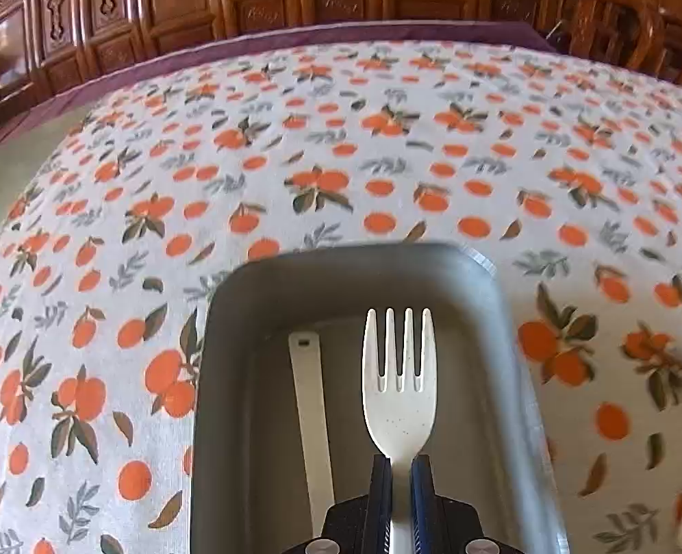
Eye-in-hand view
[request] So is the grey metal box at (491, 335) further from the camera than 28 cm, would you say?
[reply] no
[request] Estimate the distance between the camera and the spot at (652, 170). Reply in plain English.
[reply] The estimated depth of the spot at (652, 170) from the camera is 31.8 cm.
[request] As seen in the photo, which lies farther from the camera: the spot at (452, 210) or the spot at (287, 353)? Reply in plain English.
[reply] Between the spot at (287, 353) and the spot at (452, 210), the one that lies farther from the camera is the spot at (452, 210).
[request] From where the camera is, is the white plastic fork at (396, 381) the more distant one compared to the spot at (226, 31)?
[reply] no
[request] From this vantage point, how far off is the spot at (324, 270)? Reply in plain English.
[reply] From the viewpoint of this photo, the spot at (324, 270) is 19.5 cm away.
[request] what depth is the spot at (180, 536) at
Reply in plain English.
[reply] The spot at (180, 536) sits 15.7 cm from the camera.
